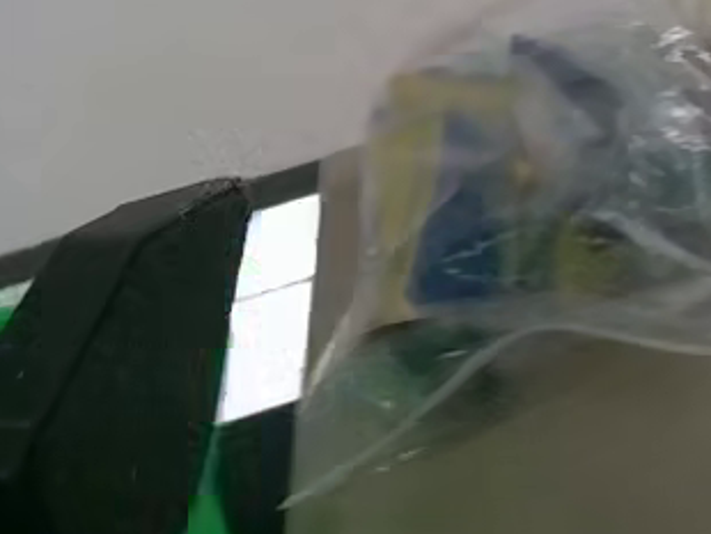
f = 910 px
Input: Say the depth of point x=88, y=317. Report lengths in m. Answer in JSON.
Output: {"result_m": 0.069}
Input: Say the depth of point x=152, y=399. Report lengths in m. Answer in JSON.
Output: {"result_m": 0.077}
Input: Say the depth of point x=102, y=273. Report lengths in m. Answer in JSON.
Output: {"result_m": 0.073}
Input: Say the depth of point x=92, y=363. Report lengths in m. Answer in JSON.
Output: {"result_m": 0.067}
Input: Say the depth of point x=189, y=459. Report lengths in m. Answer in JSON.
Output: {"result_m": 0.085}
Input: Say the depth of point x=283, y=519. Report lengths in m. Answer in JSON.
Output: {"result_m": 0.344}
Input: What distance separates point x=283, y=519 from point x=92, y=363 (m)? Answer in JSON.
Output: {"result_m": 0.289}
